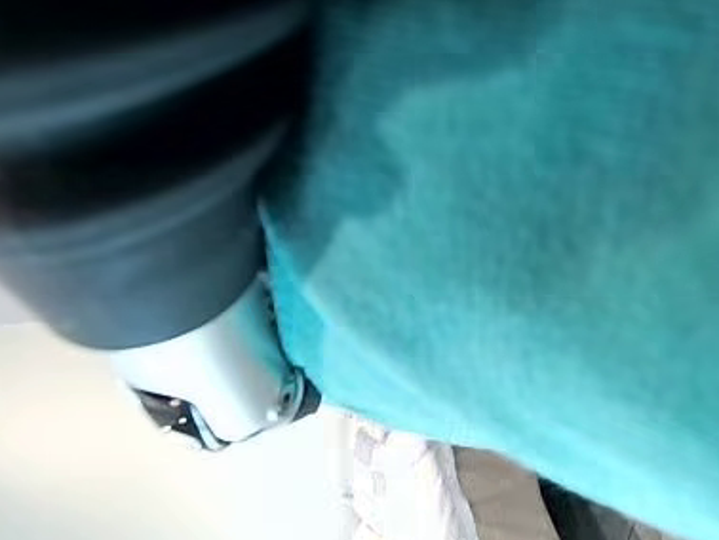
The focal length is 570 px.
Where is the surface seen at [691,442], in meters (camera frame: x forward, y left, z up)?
(0.078, -0.047, -0.024)

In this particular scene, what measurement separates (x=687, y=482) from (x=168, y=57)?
8.8cm

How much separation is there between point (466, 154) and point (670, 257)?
0.030m

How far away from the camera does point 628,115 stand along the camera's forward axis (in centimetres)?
7.0

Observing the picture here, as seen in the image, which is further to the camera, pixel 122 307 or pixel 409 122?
pixel 122 307

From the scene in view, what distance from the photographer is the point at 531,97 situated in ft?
0.224

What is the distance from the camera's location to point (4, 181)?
7.3cm

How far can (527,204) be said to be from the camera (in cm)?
6.3

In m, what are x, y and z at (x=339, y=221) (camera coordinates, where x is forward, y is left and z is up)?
(0.079, 0.003, 0.007)

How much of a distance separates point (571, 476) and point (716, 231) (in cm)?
4.5

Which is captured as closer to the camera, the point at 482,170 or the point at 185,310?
the point at 482,170

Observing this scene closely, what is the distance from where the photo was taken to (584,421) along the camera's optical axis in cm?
7.4

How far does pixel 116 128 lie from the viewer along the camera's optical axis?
69 mm

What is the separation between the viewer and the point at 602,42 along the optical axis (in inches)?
2.69

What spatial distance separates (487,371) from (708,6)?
0.162 feet

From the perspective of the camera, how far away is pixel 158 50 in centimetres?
6.2

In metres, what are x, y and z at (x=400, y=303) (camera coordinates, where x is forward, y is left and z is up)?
(0.079, -0.006, -0.005)

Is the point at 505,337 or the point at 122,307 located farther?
the point at 122,307

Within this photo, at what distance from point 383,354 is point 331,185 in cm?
2.7

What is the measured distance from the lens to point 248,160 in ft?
0.260
